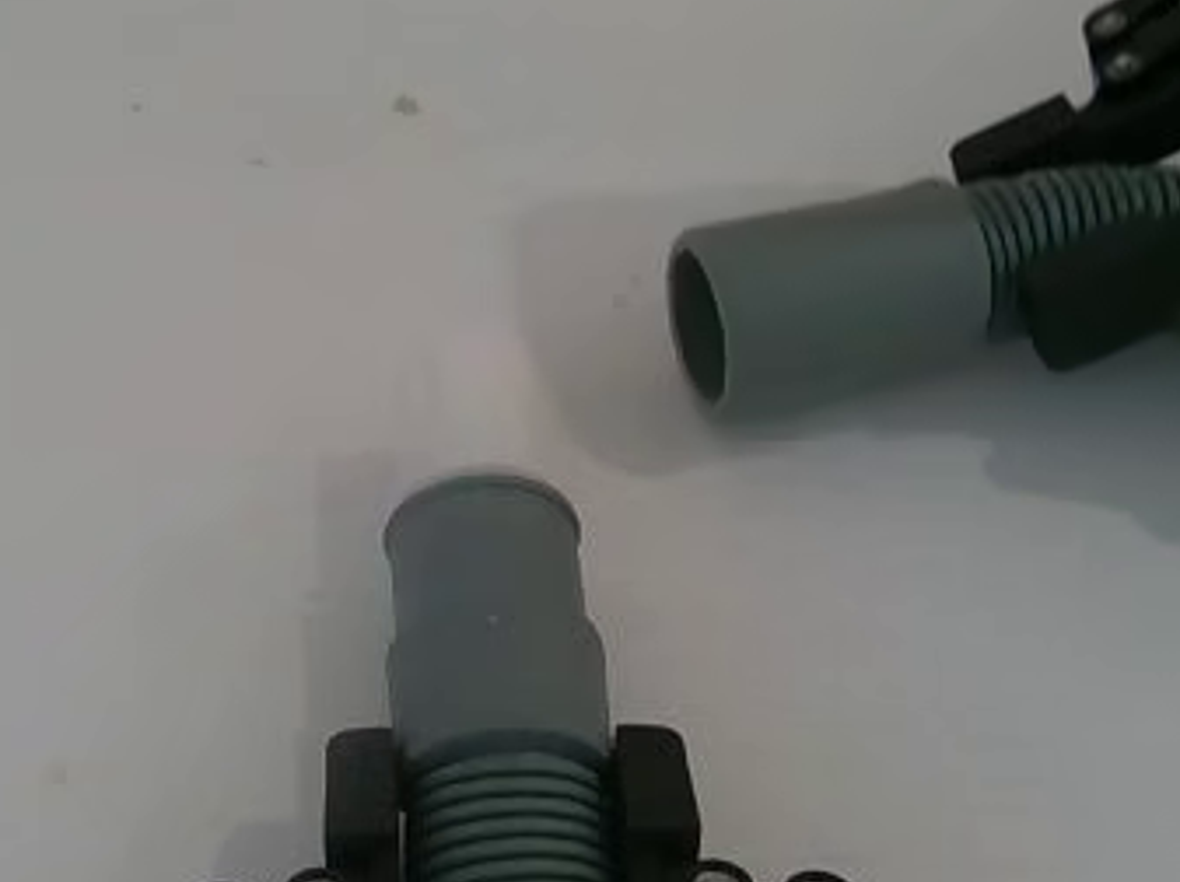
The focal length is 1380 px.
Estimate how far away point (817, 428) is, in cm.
19.5
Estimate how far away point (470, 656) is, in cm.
15.3
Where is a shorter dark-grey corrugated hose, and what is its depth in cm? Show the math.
Location: (495, 656)
Edge pixels: (404, 778), (606, 760)
Apparent span = √((606 - 404)² + (778 - 760)²) = 203 px
Actual span ≈ 2.2 cm
Distance = focal length · actual span / apparent span = 1380 · 2.2 / 203 = 15.0 cm
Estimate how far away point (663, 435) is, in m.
0.191
